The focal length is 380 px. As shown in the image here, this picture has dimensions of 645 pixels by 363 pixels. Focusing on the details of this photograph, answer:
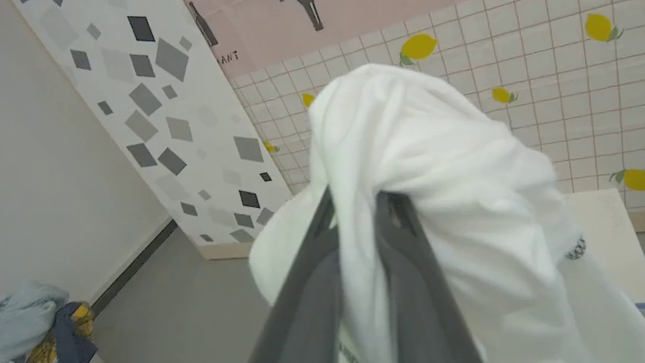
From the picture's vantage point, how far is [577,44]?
615 millimetres

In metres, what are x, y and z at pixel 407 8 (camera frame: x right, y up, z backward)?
(0.160, 0.330, -0.680)

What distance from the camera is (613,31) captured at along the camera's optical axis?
58.3 centimetres

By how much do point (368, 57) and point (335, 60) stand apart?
0.074m

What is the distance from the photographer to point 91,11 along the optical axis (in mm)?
926

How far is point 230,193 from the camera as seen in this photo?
3.829 feet

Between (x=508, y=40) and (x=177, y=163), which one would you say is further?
(x=177, y=163)

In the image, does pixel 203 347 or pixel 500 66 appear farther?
pixel 203 347

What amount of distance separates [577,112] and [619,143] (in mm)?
109

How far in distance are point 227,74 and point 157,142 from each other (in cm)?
36.9

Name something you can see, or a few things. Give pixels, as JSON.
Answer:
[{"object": "garment", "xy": [461, 199]}]

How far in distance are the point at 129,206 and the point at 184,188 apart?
0.532m

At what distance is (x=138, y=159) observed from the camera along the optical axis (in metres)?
1.207

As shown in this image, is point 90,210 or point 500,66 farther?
point 90,210

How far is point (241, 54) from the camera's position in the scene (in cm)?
86.2

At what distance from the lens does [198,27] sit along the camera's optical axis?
2.806ft

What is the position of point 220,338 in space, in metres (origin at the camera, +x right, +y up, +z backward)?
(-0.294, -0.454, -1.134)

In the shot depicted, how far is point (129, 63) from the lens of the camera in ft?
3.242
